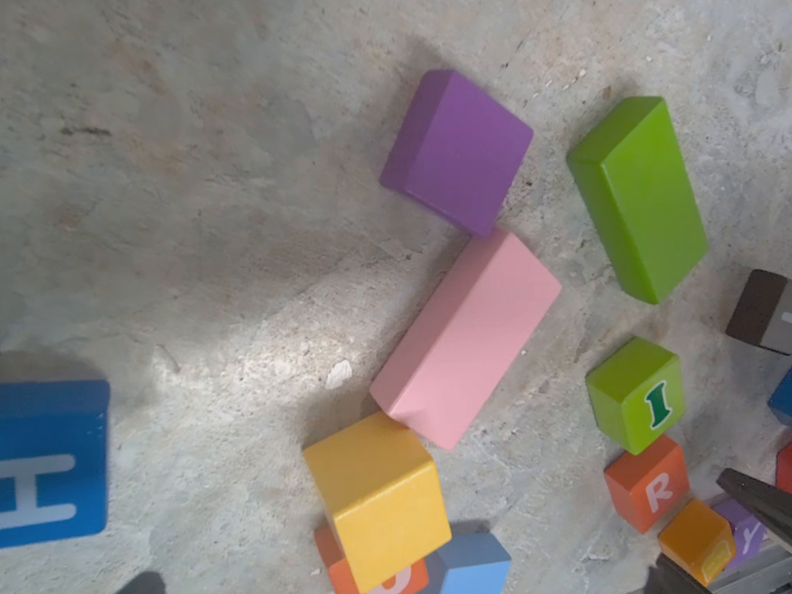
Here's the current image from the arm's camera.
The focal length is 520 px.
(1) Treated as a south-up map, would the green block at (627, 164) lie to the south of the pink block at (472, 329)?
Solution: yes
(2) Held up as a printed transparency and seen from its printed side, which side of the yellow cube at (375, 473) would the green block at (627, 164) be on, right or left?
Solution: right
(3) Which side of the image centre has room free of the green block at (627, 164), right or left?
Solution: left
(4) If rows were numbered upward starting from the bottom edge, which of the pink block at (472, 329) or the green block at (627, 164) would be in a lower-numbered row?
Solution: the pink block
